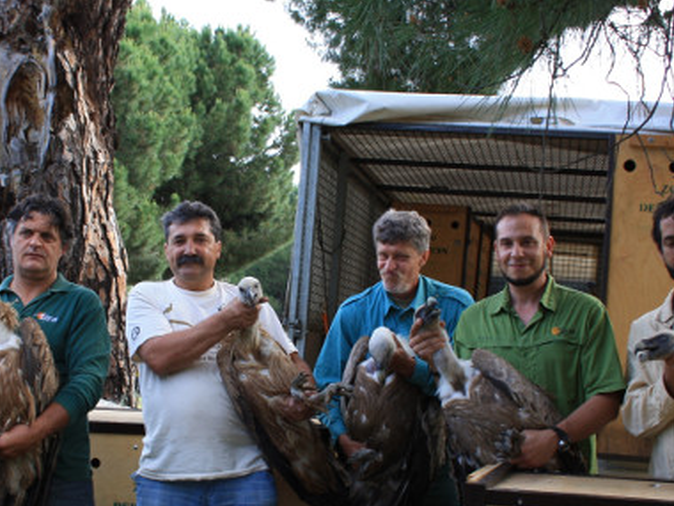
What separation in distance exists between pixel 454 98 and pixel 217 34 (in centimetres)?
1305

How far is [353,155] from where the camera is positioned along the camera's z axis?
6.96 metres

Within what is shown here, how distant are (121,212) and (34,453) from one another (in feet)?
38.8

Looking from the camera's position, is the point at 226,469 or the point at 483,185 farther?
the point at 483,185

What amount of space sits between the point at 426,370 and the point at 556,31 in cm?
133

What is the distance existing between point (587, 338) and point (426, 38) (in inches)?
49.7

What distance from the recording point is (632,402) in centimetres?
333

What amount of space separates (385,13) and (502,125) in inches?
97.4

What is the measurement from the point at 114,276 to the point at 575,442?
365 cm

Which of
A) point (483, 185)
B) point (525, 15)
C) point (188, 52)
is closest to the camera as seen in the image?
point (525, 15)

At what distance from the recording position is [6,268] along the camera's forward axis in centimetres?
561

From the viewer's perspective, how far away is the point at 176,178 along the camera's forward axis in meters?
17.0

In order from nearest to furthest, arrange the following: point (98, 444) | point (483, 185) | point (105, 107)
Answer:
point (98, 444), point (105, 107), point (483, 185)

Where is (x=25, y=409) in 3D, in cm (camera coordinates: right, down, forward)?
(-110, 55, 317)

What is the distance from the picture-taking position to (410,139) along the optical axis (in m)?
6.60

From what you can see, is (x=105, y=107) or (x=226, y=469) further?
(x=105, y=107)

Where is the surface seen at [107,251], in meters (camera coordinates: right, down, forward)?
(-1.55, -0.01, 6.16)

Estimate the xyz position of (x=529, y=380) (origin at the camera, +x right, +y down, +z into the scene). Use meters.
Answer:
(0.71, 0.48, 3.48)

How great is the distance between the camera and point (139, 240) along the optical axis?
1544 centimetres

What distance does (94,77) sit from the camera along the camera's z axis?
256 inches

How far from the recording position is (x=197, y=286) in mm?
3720

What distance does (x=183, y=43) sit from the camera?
16.7m

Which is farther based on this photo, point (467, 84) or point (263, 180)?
point (263, 180)
